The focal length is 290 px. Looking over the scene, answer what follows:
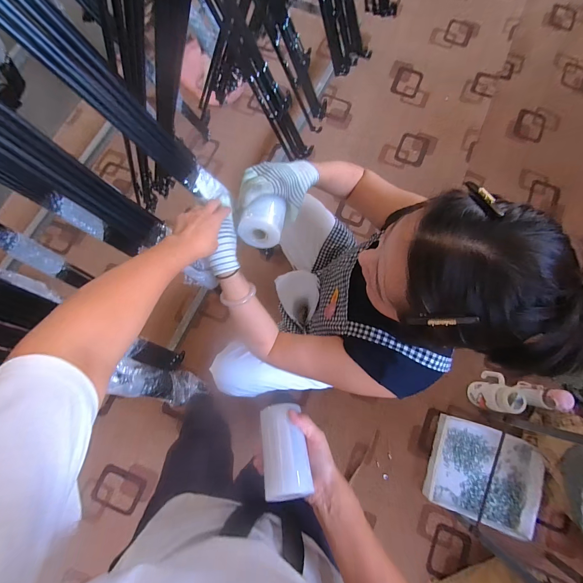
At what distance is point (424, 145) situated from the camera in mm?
1496

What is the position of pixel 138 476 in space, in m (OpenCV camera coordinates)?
(-0.609, 0.737, 1.173)

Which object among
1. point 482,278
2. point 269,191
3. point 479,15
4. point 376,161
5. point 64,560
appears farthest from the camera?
point 479,15

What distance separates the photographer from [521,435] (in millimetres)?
1140

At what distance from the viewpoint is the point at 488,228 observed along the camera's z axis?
0.273 metres

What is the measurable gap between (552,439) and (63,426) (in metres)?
1.319

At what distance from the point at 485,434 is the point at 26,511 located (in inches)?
54.93

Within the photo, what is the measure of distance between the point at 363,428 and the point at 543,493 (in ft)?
2.283

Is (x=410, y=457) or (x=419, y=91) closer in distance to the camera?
(x=410, y=457)

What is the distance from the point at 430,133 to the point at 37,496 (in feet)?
6.198

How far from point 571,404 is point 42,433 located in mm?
1473

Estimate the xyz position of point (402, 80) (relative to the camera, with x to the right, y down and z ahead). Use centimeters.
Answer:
(59.5, -113.3, 158.5)

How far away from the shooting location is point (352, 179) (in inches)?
27.48

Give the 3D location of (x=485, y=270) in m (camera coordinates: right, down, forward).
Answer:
(0.174, -0.019, 0.264)

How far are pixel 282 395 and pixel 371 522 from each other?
560 millimetres

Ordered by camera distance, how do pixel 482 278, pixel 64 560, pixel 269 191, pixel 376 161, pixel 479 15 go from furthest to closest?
1. pixel 479 15
2. pixel 376 161
3. pixel 64 560
4. pixel 269 191
5. pixel 482 278

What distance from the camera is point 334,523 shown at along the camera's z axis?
1.149 feet

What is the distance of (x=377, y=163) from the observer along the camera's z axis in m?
1.490

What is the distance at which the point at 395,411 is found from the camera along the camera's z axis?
4.046 feet

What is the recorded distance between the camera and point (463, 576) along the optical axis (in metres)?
1.020

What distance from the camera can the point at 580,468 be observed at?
90.9 cm

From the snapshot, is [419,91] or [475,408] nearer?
[475,408]

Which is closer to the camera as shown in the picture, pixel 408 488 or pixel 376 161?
pixel 408 488
